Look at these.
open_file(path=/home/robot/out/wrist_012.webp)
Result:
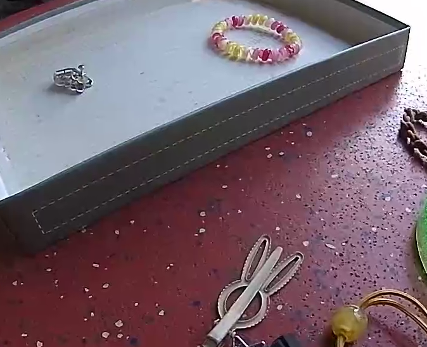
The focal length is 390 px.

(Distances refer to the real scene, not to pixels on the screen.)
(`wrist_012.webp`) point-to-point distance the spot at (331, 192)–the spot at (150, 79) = 140 millimetres
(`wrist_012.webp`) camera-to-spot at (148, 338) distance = 133 millimetres
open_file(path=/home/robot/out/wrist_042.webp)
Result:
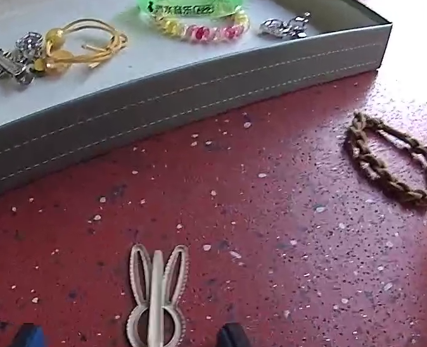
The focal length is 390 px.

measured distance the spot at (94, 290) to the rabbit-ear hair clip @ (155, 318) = 25 millimetres
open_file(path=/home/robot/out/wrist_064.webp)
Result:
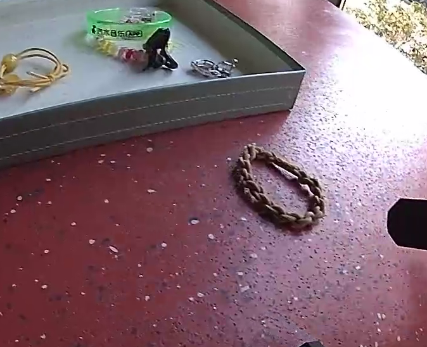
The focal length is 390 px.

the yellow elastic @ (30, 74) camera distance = 262 millimetres
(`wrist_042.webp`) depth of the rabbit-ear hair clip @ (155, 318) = 126 millimetres
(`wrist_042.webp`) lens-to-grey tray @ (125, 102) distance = 160 millimetres
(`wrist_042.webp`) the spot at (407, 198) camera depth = 174 millimetres
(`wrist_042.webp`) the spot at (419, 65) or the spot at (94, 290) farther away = the spot at (419, 65)
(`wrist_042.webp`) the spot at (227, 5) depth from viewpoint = 240 millimetres
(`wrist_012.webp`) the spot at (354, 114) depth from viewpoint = 230 millimetres
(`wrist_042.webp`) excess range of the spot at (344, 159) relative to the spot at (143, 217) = 34 millimetres
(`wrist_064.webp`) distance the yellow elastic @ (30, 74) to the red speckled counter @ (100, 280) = 178 millimetres
